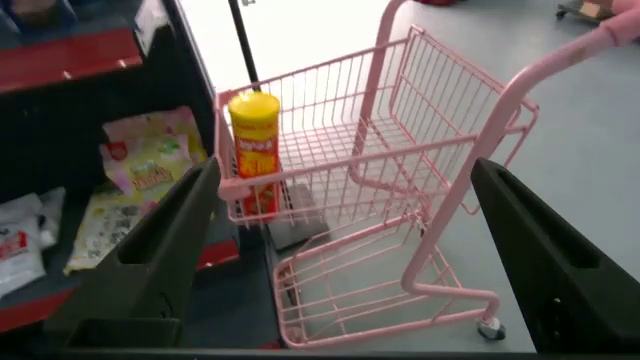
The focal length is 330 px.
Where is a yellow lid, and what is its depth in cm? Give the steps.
Pixel: (254, 106)
Edge pixels: (229, 106), (279, 106)
Apparent size = 279 - 229 = 50 px
Real size ≈ 6.6 cm
Depth = focal length · real size / apparent size = 330 · 6.6 / 50 = 43.6 cm
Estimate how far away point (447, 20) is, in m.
2.896
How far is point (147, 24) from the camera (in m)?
0.439
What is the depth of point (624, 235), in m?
1.231
